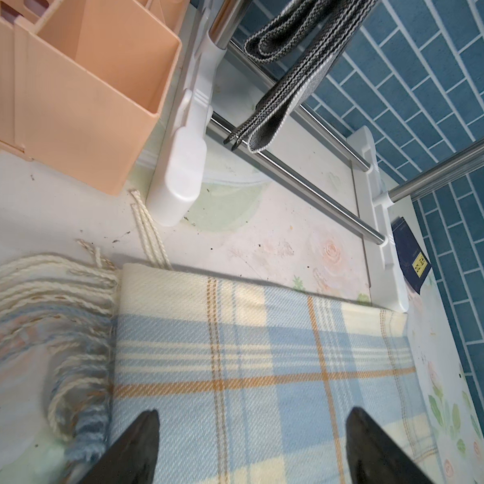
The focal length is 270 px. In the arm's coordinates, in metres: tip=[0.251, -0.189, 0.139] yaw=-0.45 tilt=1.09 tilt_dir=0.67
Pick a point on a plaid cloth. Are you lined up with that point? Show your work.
Plaid cloth: at (253, 364)
Going straight down, the gripper lands at: (140, 409)
Gap right in the image ≈ 0.093 m
Gap up in the image ≈ 0.031 m
Image right, in the arm's axes = (cos(yaw), sin(yaw)) = (cos(-0.45), sin(-0.45)) = (0.900, -0.435)
Image up, in the arm's axes = (-sin(yaw), cos(yaw)) = (0.435, 0.900)
Move = gap right × image right + gap up × image up = 0.093 × (0.900, -0.435) + 0.031 × (0.435, 0.900) = (0.097, -0.013) m
Target = tip + move = (0.251, -0.189) + (0.097, -0.013) = (0.348, -0.202) m
Distance to move = √(0.097² + (-0.013)²) = 0.098 m
Lined up (within 0.02 m)? 0.098 ≥ 0.02, so no
